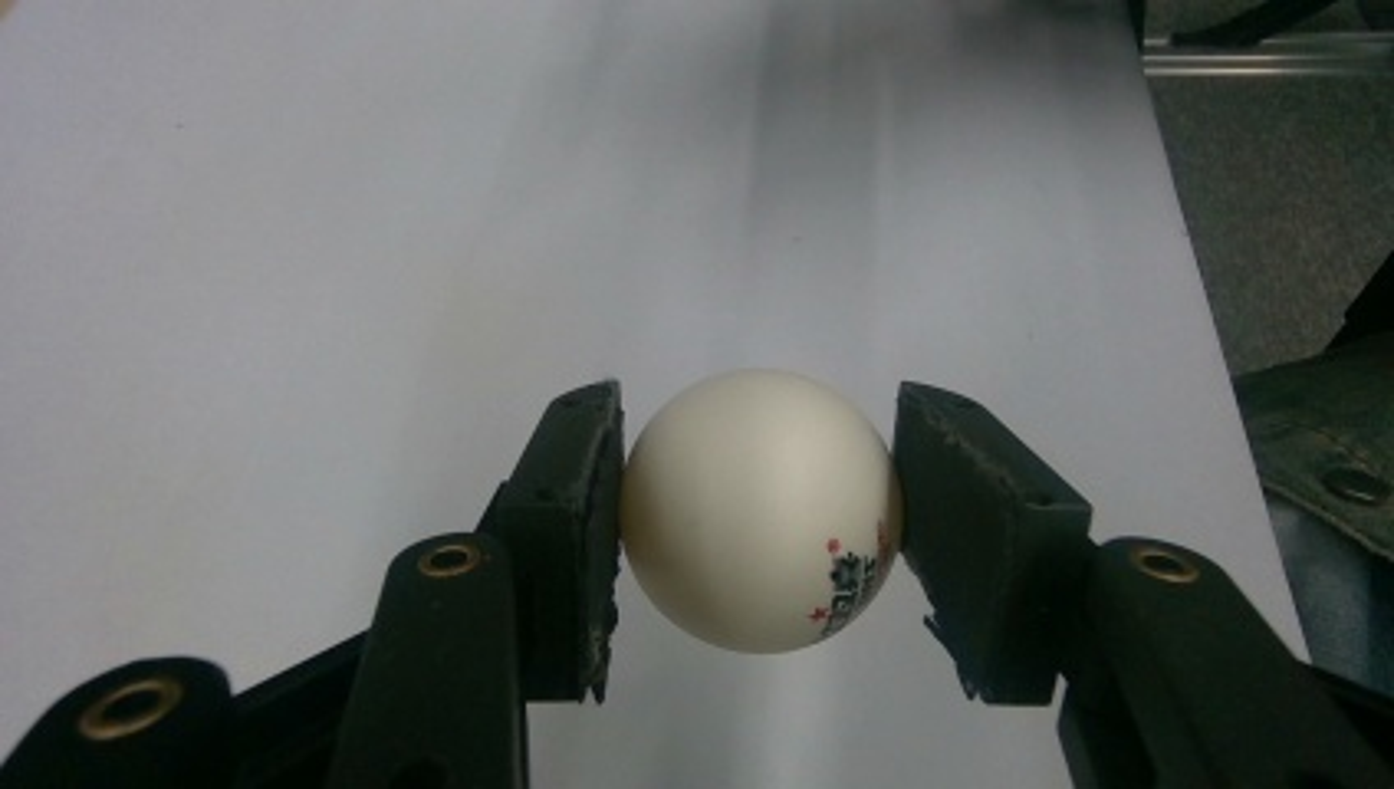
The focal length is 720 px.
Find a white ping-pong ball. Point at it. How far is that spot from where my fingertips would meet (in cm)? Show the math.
Where the fingertips would meet: at (757, 442), depth ≈ 11.4 cm
White ping-pong ball: at (757, 507), depth ≈ 7.5 cm
Ahead = object depth - fingertip depth = 7.5 - 11.4 = -3.9 cm
Right of the fingertips ≈ -0.3 cm
Down from the fingertips ≈ 0.4 cm
Straight-line distance = √(ahead² + right² + down²) = √((-3.9)² + (-0.3)² + 0.4²) = 3.9 cm
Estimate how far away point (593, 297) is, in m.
0.23
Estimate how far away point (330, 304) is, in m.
0.24
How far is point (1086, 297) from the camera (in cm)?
21.8
